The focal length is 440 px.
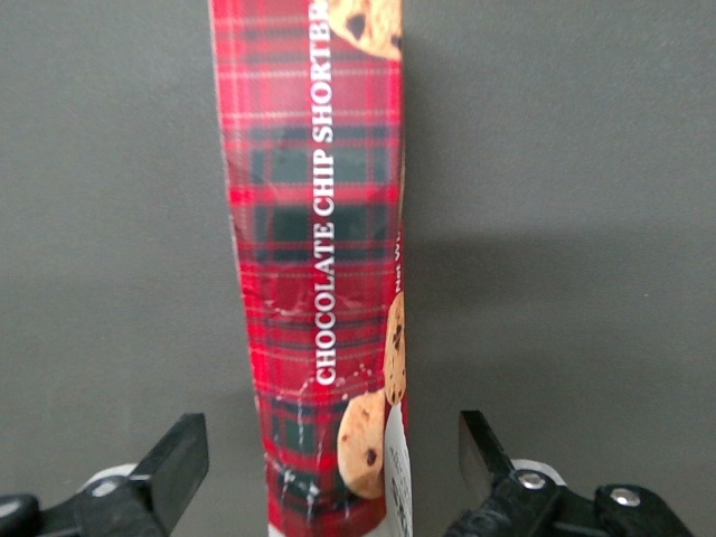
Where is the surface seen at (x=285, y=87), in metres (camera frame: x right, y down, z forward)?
(-0.016, -0.039, 0.090)

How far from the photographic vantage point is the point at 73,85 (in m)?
0.171

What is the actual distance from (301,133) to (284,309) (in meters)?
0.038

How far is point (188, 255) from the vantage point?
18.3cm

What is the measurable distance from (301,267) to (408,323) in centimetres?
10.0

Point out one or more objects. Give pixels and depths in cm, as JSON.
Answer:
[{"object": "tartan cookie box", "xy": [319, 279], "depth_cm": 9.5}, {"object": "carton", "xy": [329, 448], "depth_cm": 10.1}]

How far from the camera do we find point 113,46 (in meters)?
0.168

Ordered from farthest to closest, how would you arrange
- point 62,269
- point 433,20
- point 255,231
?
point 62,269 → point 433,20 → point 255,231

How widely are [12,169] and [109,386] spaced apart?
0.100m

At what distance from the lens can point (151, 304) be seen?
7.37 inches

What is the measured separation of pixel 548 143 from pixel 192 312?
0.163 meters

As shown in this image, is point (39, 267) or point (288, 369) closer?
point (288, 369)

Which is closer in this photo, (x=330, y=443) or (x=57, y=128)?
(x=330, y=443)

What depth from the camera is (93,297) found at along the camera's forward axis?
7.38 inches

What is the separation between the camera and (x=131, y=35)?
0.167 metres

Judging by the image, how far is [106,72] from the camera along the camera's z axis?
170 mm

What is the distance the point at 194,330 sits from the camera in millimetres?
189

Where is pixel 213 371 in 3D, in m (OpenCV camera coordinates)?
(-0.066, 0.043, 0.192)
